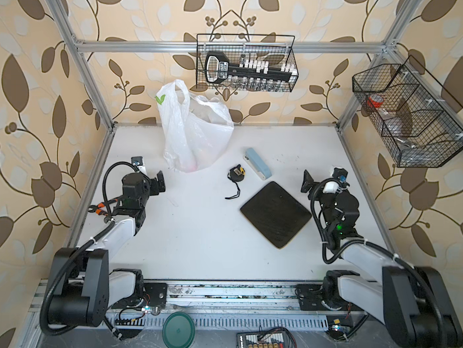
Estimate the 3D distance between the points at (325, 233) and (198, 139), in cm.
56.7
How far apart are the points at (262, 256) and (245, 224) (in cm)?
11.9
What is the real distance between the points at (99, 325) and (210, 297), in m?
0.422
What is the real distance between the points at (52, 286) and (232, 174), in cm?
73.8
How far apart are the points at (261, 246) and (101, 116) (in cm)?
94.0
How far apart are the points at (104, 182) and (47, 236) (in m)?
0.306
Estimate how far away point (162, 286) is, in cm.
78.0
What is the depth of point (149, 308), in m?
0.725
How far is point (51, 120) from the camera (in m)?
0.838
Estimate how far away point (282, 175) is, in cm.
107.1
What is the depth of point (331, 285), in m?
0.665
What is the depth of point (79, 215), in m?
0.988
